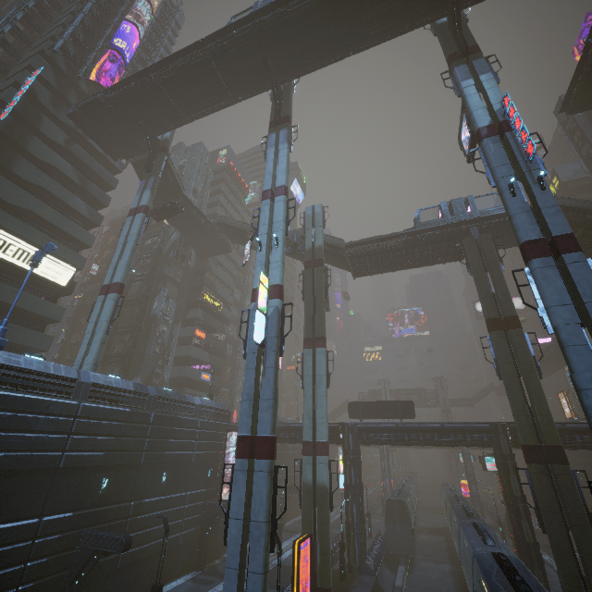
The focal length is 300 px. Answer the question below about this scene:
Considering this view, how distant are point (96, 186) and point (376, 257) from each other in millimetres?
33722

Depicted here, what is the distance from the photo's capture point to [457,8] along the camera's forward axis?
2264 centimetres

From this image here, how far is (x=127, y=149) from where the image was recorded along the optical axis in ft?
117

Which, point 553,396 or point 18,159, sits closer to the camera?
point 18,159

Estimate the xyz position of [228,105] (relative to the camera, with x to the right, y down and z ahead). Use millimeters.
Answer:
(-7257, -20289, 31594)

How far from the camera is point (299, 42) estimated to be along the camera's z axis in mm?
25844

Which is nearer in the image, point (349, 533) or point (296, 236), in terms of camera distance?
point (349, 533)

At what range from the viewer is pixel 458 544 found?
28.8m

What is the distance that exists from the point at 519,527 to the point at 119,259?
133 ft

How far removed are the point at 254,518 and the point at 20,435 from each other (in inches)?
522

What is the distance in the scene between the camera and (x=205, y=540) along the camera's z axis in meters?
26.5

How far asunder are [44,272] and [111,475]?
2008 cm

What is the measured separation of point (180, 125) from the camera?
110ft

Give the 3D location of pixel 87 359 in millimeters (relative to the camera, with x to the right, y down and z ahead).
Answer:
(-16175, 4913, 22953)

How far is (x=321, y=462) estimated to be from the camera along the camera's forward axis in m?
23.7

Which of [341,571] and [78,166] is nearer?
[341,571]

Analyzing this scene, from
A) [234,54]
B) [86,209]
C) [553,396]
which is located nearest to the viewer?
[234,54]

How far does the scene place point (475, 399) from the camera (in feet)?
242

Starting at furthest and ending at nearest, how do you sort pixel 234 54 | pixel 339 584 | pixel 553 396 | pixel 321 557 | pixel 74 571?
pixel 553 396, pixel 234 54, pixel 339 584, pixel 321 557, pixel 74 571

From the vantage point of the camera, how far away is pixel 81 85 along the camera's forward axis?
35062 mm

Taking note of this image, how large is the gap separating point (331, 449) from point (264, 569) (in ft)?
199

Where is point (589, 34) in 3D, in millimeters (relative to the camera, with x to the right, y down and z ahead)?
(25285, -22498, 25484)

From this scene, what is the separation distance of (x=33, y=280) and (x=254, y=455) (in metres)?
27.8
